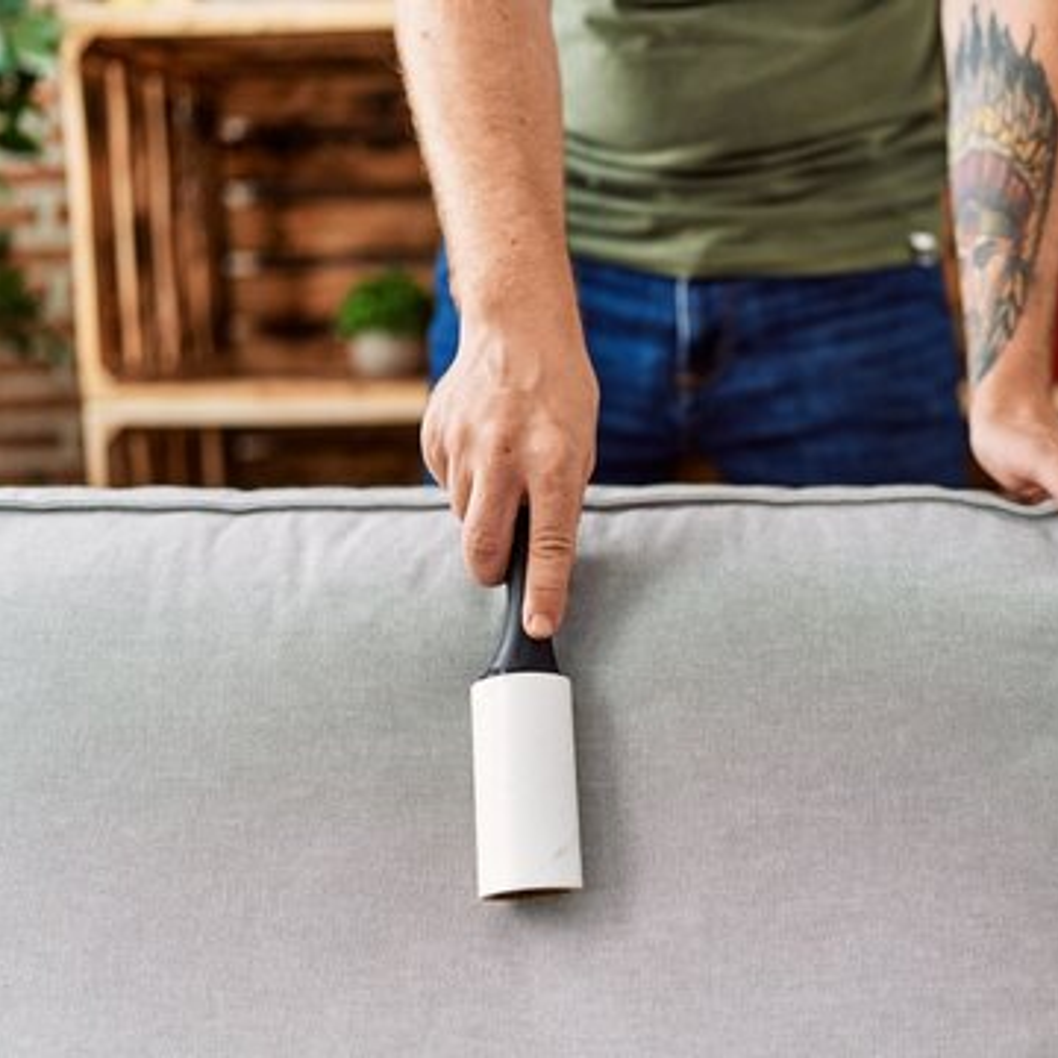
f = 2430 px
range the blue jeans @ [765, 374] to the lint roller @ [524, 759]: 1.6 ft
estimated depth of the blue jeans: 5.1 ft
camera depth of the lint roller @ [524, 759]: 3.8 ft
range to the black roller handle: 3.9 ft
